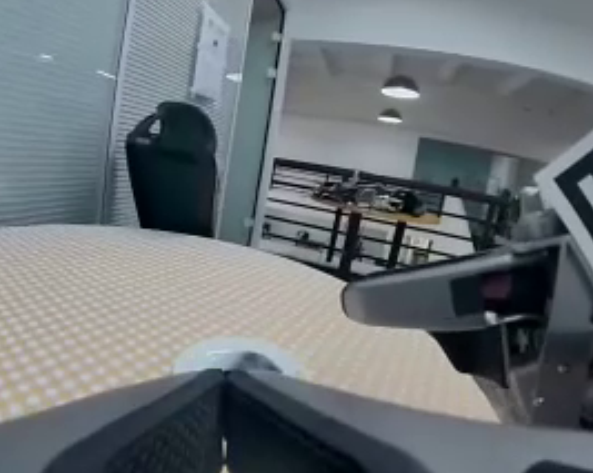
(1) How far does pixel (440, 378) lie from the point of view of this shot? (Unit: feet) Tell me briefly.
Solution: Depth: 1.5ft.
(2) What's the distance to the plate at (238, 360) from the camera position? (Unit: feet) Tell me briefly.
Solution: Its depth is about 1.2ft.
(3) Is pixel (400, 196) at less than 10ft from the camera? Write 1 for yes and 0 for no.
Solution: 1
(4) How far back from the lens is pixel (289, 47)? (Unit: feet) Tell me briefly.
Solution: Approximately 9.2ft.
